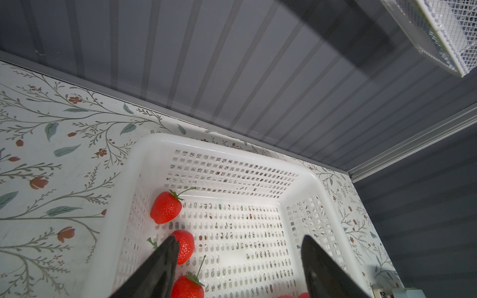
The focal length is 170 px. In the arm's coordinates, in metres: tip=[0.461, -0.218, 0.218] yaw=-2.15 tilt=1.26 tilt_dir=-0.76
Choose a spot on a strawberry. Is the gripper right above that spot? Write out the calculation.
Strawberry: pixel (166, 209)
Where the gripper would land: (166, 282)
Error right in the picture: about -0.027 m
Error up in the picture: about 0.077 m
Picture right, in the arm's axes = (cos(yaw), sin(yaw)) = (cos(-2.15), sin(-2.15)) = (-0.547, -0.837)
Picture up, in the arm's axes = (-sin(yaw), cos(yaw)) = (0.837, -0.547)
Move = error right * picture right + error up * picture up = -0.027 * (-0.547, -0.837) + 0.077 * (0.837, -0.547) = (0.079, -0.020) m
Target = tip + move = (0.461, -0.218) + (0.079, -0.020) = (0.540, -0.238) m
Length of the move = sqrt(0.079^2 + (-0.020)^2) = 0.081 m
Lined up (within 0.02 m)? 0.081 >= 0.02, so no
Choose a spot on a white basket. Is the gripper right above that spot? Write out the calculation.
White basket: pixel (259, 202)
Where the gripper would land: (166, 282)
Error right in the picture: about 0.159 m
Error up in the picture: about 0.141 m
Picture right, in the arm's axes = (cos(yaw), sin(yaw)) = (cos(-2.15), sin(-2.15)) = (-0.547, -0.837)
Picture up, in the arm's axes = (-sin(yaw), cos(yaw)) = (0.837, -0.547)
Move = error right * picture right + error up * picture up = 0.159 * (-0.547, -0.837) + 0.141 * (0.837, -0.547) = (0.031, -0.210) m
Target = tip + move = (0.461, -0.218) + (0.031, -0.210) = (0.492, -0.428) m
Length of the move = sqrt(0.031^2 + (-0.210)^2) = 0.212 m
Lined up (within 0.02 m)? 0.212 >= 0.02, so no
